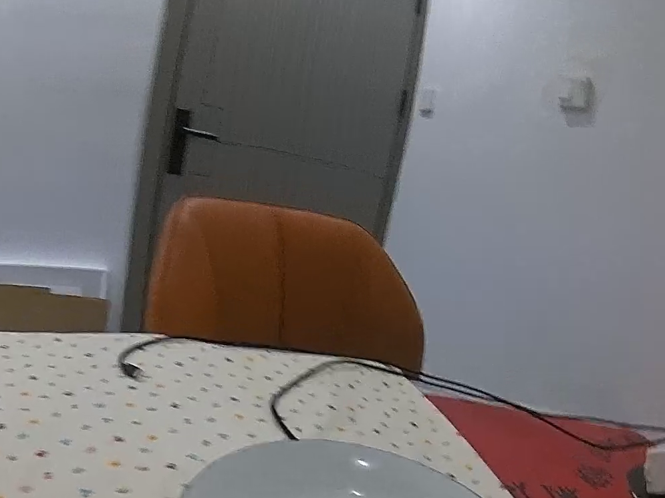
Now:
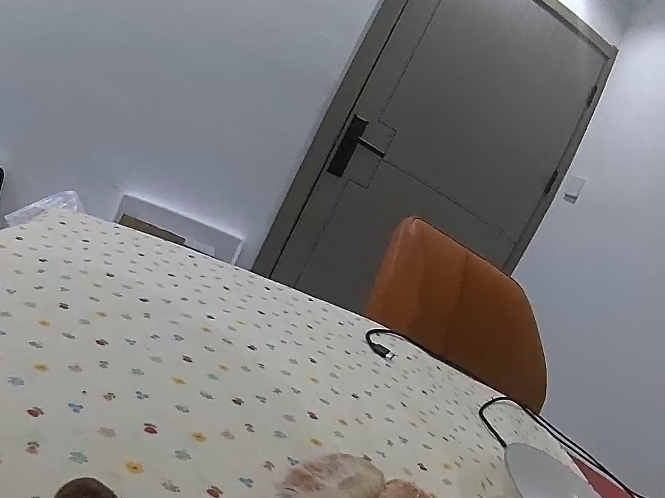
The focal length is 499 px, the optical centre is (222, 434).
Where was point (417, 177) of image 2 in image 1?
[260, 147]
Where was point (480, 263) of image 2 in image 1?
[299, 217]
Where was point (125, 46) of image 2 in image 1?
out of view
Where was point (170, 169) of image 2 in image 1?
[16, 225]
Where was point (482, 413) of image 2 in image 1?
[283, 398]
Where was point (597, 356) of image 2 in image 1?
[495, 265]
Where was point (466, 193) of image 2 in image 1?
[316, 146]
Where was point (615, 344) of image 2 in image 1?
[511, 246]
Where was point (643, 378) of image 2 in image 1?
[550, 272]
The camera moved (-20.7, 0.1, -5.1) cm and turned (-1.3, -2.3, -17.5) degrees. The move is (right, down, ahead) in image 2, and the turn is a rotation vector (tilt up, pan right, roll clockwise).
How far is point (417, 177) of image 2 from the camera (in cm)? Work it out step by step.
Match in image 1: (260, 147)
Lens distortion: too large to triangulate
Depth by eye ~ 144.8 cm
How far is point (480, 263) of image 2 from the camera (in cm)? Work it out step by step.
Match in image 1: (299, 217)
Lens distortion: too large to triangulate
Depth by eye ~ 74.3 cm
